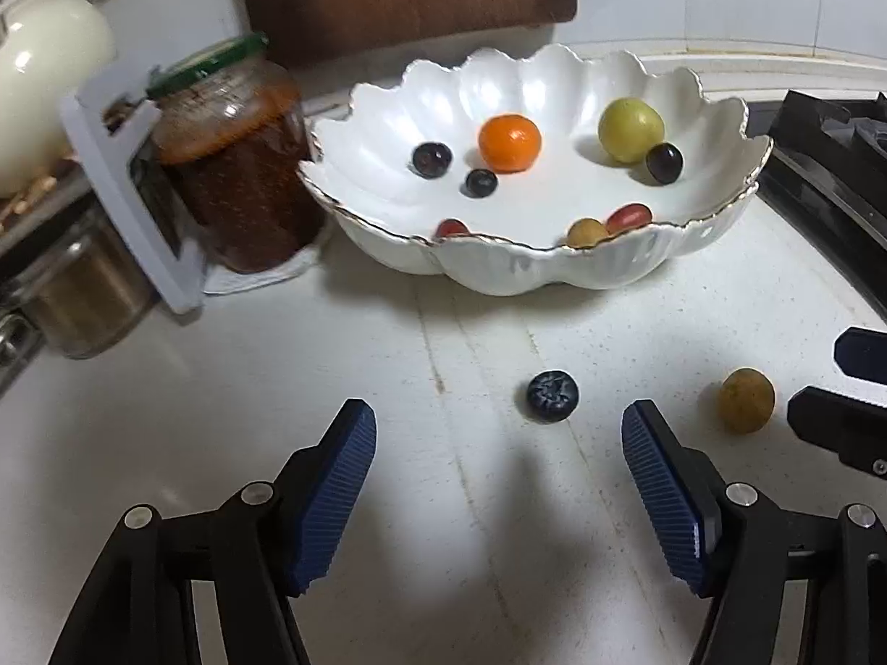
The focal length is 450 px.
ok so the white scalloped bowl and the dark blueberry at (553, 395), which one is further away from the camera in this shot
the white scalloped bowl
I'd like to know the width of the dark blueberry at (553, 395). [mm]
21 mm
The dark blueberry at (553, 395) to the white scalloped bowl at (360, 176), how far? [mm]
189 mm
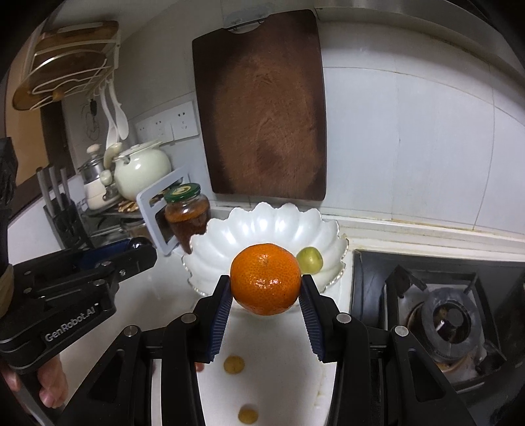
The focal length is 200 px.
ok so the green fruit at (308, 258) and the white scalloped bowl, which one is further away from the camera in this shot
the white scalloped bowl
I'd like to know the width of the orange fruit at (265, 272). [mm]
39 mm
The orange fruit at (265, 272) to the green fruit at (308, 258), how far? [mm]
231 mm
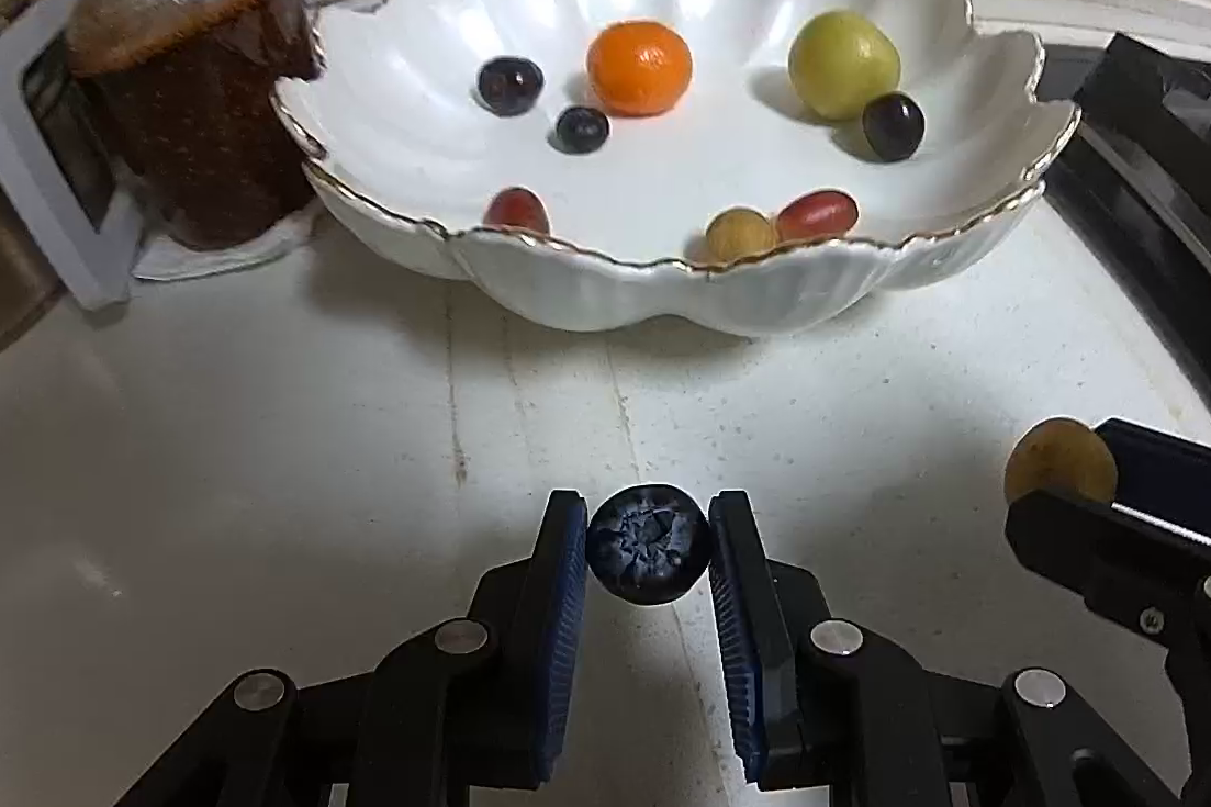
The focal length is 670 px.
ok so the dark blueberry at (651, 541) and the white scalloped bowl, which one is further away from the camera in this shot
the white scalloped bowl
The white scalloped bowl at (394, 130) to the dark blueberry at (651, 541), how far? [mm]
199 mm
